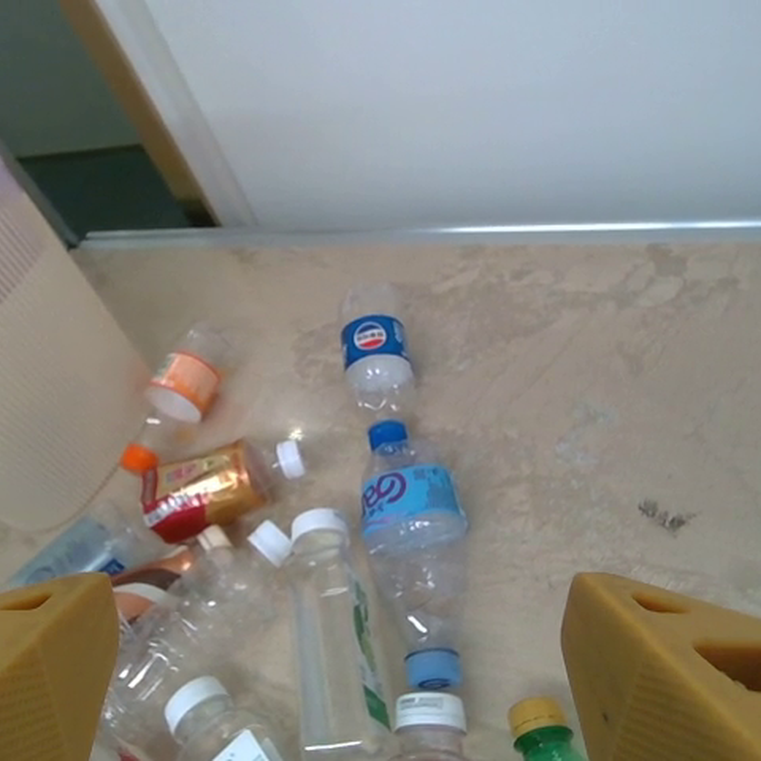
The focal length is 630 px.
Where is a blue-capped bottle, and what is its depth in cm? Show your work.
Position in the image: (414, 523)
Endpoints: (414, 439), (414, 687)
Size in pixels = 687 − 439 = 248 px
Real size ≈ 16.5 cm
Depth = focal length × real size ÷ size in pixels = 630 × 16.5 ÷ 248 = 41.9 cm
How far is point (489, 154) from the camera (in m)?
0.663
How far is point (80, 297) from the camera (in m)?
0.533
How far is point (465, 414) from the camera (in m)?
0.509
